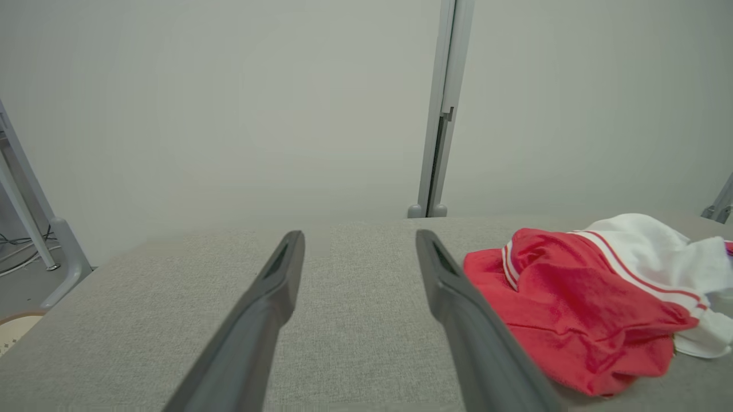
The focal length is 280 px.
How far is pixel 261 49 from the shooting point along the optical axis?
0.584 meters

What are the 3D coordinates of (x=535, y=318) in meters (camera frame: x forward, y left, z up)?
(0.213, -0.130, -0.077)

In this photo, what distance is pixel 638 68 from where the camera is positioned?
0.668 m

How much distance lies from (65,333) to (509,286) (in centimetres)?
43.5

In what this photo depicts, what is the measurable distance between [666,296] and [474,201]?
0.623m

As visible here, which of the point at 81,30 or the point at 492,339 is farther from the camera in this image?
the point at 81,30

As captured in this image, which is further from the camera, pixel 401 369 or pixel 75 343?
pixel 75 343

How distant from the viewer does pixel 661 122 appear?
0.740 meters

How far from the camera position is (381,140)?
2.305 feet

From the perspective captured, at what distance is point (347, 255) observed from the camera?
0.358 meters

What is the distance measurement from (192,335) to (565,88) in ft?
2.918

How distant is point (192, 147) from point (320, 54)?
37.2 cm

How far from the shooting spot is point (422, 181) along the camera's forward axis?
77.2cm

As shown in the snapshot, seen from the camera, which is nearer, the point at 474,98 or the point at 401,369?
the point at 401,369

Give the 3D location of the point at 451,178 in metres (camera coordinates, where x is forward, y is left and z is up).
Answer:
(0.771, -0.233, 0.112)

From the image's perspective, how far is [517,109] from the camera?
694 mm

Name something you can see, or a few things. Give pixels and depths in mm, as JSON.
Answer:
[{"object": "garment", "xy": [573, 304], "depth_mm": 223}]

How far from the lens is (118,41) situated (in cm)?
54.4
